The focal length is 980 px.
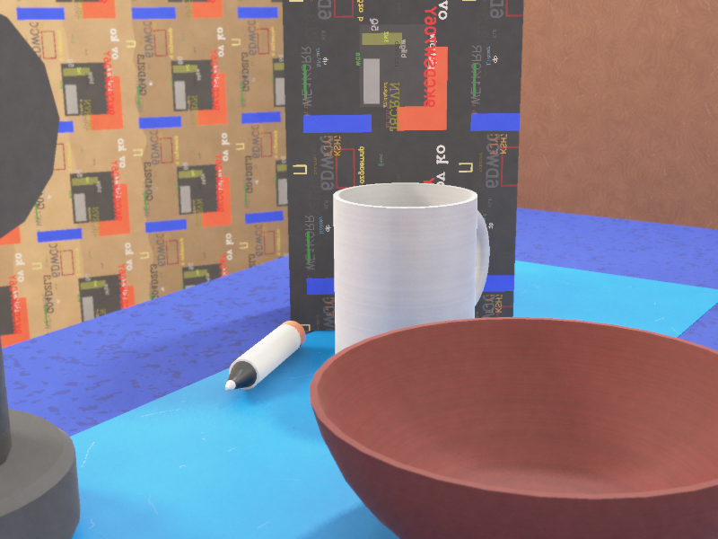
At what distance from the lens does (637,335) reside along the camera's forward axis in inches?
17.31

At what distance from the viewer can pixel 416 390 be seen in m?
0.442

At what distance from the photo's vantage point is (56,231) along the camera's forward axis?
2.722 m

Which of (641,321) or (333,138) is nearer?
(333,138)

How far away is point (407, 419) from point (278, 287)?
339 millimetres

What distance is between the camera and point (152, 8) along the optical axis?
2687 millimetres

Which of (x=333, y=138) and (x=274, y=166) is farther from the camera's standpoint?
(x=274, y=166)

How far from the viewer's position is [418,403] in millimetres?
439

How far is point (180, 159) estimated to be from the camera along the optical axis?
281.4 cm

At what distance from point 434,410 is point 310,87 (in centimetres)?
25.0

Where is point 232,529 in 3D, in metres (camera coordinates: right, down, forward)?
(-0.051, 0.106, 0.397)

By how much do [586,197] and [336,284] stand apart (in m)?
0.530

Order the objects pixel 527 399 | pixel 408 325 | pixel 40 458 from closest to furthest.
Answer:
pixel 40 458
pixel 527 399
pixel 408 325

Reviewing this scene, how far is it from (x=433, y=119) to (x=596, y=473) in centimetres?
26.9

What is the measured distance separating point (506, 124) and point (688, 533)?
35.8 cm

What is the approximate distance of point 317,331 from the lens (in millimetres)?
647

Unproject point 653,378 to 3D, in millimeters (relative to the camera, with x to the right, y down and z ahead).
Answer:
(130, 48, 432)

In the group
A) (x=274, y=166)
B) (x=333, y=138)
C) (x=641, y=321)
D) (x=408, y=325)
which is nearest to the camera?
(x=408, y=325)

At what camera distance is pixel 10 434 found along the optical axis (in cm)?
39.1

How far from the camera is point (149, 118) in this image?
2.752m

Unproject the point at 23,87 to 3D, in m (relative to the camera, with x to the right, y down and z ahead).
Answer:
(-0.115, -0.063, 0.336)

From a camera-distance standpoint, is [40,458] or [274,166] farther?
[274,166]

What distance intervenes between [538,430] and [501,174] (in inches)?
8.83
